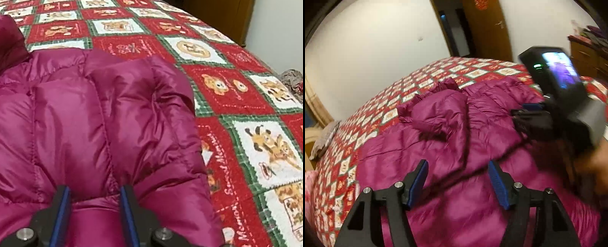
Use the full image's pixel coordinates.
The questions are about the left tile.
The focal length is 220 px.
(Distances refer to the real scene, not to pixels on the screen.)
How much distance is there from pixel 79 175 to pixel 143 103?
5.9 cm

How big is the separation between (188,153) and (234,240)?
60mm

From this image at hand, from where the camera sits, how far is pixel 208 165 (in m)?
0.15

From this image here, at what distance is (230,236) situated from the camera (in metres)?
0.12

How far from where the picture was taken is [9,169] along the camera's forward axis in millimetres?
98

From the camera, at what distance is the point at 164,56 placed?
0.27m

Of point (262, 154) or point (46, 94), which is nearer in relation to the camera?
point (46, 94)

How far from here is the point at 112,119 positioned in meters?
0.13

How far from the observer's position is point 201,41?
340 mm

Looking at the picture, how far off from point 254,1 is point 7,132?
1969 mm

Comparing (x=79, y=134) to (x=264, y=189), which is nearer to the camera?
(x=79, y=134)

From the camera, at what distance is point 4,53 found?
6.85 inches

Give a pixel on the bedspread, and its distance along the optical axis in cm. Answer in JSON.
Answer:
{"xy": [263, 121], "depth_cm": 20.9}

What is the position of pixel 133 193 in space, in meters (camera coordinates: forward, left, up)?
(0.104, 0.008, -0.034)

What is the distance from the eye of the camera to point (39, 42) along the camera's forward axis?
264 mm

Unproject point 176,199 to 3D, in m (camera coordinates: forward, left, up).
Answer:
(0.109, -0.014, -0.038)

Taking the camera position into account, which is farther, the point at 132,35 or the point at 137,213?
the point at 132,35

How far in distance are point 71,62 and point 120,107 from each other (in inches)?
3.67
